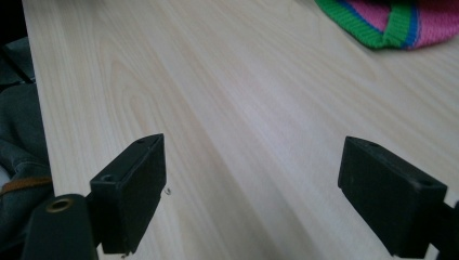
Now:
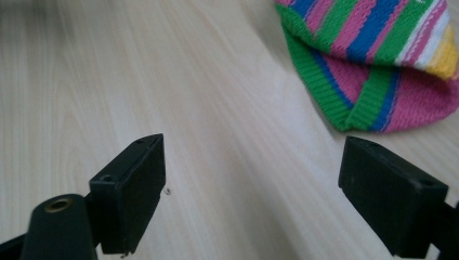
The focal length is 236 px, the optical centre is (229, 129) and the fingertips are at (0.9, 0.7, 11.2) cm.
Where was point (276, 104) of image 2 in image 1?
[313, 38]
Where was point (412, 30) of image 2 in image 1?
out of view
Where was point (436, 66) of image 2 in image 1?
out of view
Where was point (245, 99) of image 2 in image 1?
[285, 37]
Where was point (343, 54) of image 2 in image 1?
out of view
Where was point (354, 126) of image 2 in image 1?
[390, 42]
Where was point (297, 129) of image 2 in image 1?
[337, 54]
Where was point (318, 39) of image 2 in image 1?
out of view
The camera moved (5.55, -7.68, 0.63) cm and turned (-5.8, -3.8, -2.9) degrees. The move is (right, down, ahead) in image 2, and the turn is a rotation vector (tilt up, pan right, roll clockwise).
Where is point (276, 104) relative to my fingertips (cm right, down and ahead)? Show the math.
Same point in image 1: (313, 38)
Lens distortion: small
Corrected for the turn = (313, 38) rotated by (5.8, 3.8, 2.9) degrees = (341, 12)
Shift in y = 12 - 104 = -92 px
Pixels from centre = 12 - 129 = -117 px
Depth = (focal length · move down - pixels from centre · move ahead) / shift = (236 · (-7.68) - (-117) · 0.63) / (-92) = (-1812.48 - (-73.71)) / (-92) = -1738.77 / (-92) = 18.9 cm
Right of the camera = (x - centre x) · depth / focal length = (276 - 229) · 18.9 / 236 = 3.8 cm
Down from the camera = (y - centre y) · depth / focal length = (104 - 129) · 18.9 / 236 = -2.0 cm
Offset = (right, down, depth) - fingertips = (3.8, -2.0, 18.9) - (0.9, 0.7, 11.2) = (2.9, -2.7, 7.7) cm
Between the fingers? no
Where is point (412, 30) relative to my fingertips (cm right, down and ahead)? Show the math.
Same point in image 1: out of view, so can't triangulate
Depth ≈ 16.3 cm
Right of the camera ≈ 12.8 cm
Down from the camera ≈ -6.9 cm
Offset = (right, down, depth) - fingertips = (12.8, -6.9, 16.3) - (0.9, 0.7, 11.2) = (11.9, -7.6, 5.1) cm
Between the fingers? no
